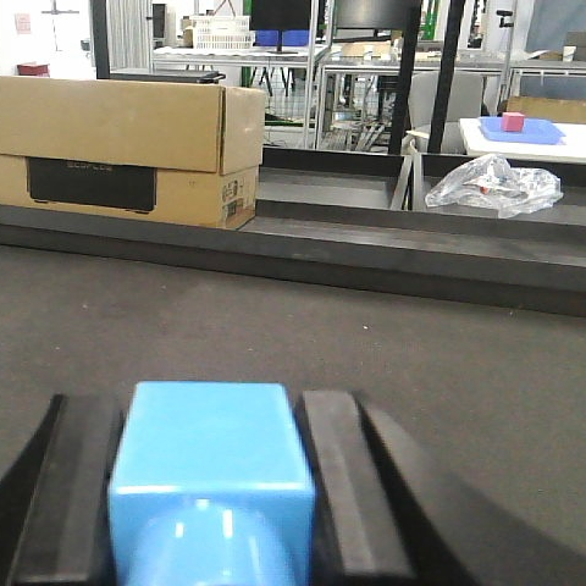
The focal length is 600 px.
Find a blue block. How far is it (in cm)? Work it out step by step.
Position in the image: (209, 447)
Edge pixels: (109, 483), (315, 483)
Span in the image = 315 - 109 = 206 px
Real span ≈ 2.9 cm
Distance from the camera = focal length · real span / span in the image = 600 · 2.9 / 206 = 8.4 cm
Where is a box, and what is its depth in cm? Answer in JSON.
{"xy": [110, 122], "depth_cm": 96.8}
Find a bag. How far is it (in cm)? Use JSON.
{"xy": [495, 184], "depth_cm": 146.8}
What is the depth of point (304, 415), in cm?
10.2
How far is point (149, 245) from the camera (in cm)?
100.3
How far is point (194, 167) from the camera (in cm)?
95.1
